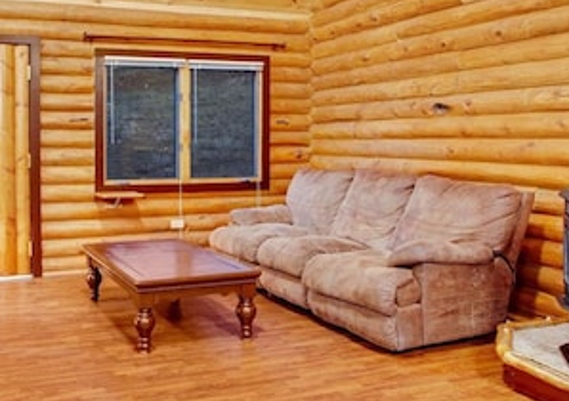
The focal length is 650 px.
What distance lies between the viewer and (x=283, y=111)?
266 inches

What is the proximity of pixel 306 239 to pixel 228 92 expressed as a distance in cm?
222

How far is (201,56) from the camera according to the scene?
625cm

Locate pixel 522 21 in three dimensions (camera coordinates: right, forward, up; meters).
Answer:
(1.51, 4.43, 1.17)

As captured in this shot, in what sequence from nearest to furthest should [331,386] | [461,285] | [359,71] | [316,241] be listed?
[331,386] → [461,285] → [316,241] → [359,71]

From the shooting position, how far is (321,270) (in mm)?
4372

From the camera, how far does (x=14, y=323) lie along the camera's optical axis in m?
4.23

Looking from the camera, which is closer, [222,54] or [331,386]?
[331,386]

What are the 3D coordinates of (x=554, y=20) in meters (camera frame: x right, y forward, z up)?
(1.63, 4.22, 1.12)

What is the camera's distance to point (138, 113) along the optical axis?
6096 millimetres

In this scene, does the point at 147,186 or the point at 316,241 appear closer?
the point at 316,241

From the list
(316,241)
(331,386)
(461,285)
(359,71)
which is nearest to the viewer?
(331,386)

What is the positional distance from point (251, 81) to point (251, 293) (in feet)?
10.4

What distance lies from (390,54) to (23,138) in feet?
10.7

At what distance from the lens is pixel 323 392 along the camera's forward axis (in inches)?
132

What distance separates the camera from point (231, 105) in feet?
21.5

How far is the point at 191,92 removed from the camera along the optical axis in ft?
20.7

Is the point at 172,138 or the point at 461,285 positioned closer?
the point at 461,285

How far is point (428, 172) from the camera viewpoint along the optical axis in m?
5.32

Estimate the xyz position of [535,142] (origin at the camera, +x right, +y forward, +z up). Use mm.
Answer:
(1571, 4440, 388)

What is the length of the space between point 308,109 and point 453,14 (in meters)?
2.20

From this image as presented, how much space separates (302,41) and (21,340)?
4.23 meters

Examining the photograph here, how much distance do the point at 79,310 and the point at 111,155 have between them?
6.11 ft
